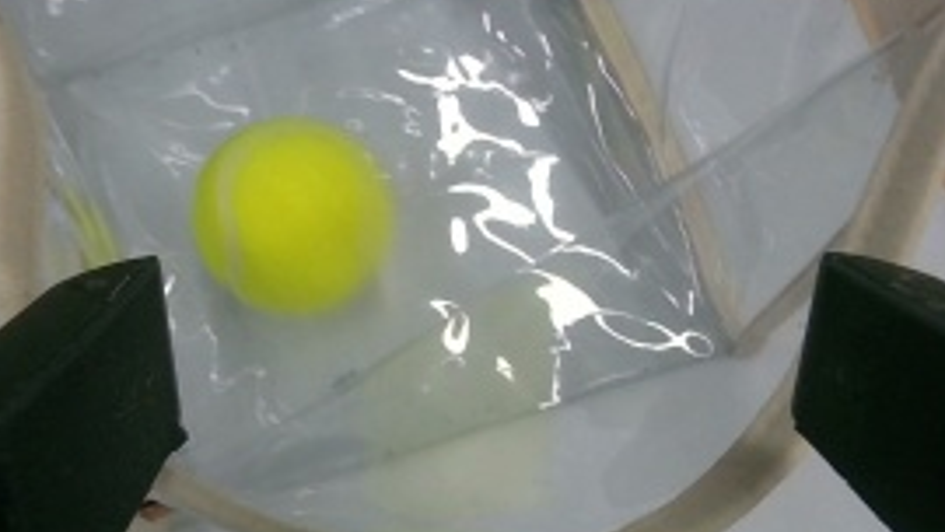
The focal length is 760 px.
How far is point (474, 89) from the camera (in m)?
0.32
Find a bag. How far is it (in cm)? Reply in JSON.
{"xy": [659, 89], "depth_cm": 32.1}
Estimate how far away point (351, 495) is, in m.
0.29
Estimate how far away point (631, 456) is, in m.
0.29
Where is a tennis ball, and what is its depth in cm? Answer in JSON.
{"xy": [292, 201], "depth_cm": 27.4}
